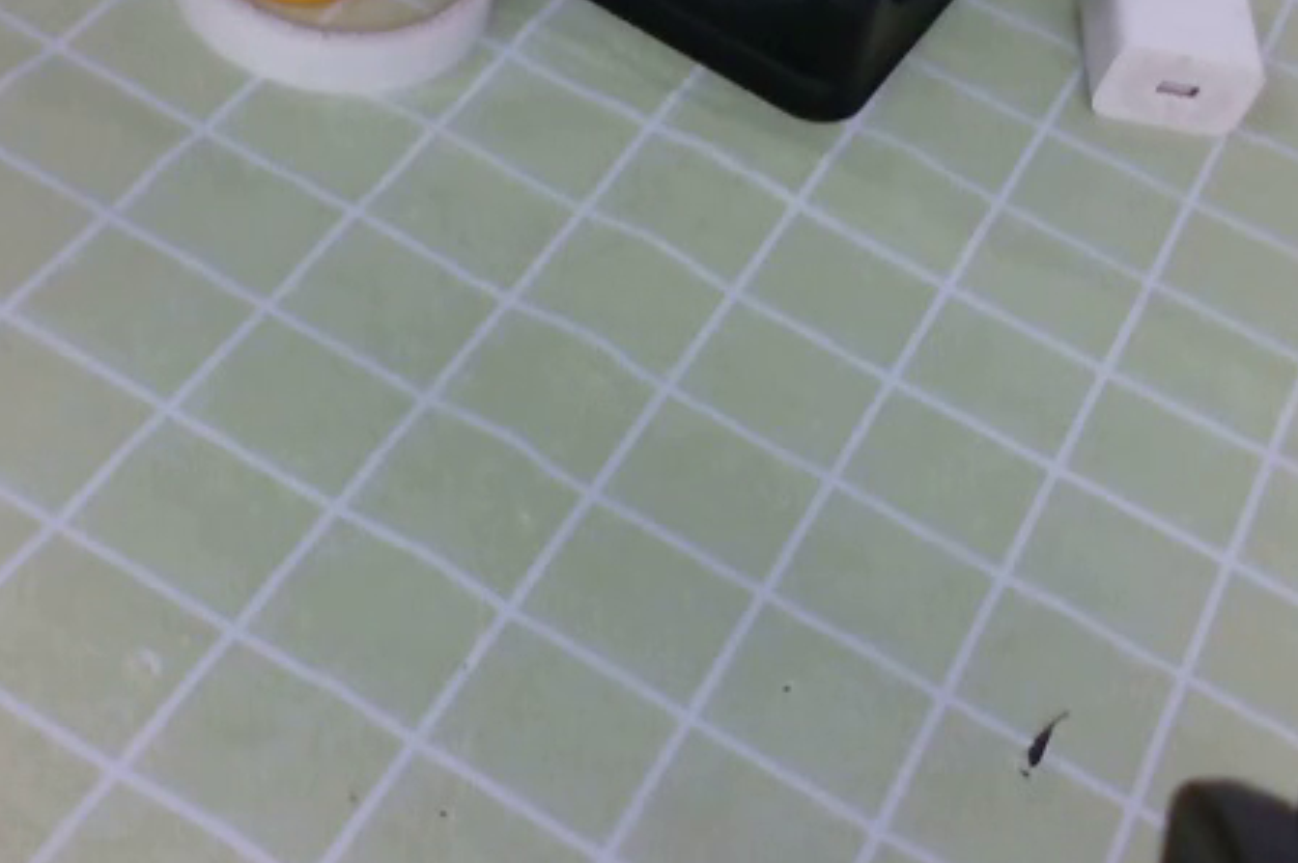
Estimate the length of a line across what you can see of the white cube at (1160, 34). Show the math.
Real span: about 5.1 cm
Endpoints: (1086, 20), (1259, 53)
Span in the image = sqrt((1259 - 1086)^2 + (53 - 20)^2) = 176 px
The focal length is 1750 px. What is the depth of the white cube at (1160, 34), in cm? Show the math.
Depth = focal length * real span / span in the image = 1750 * 5.1 / 176 = 50.7 cm
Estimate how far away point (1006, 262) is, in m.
0.496
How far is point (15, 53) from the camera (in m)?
0.474
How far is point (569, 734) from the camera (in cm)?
38.6
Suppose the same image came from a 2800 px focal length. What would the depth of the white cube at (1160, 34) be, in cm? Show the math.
Depth = focal length * real span / span in the image = 2800 * 5.1 / 176 = 81.1 cm
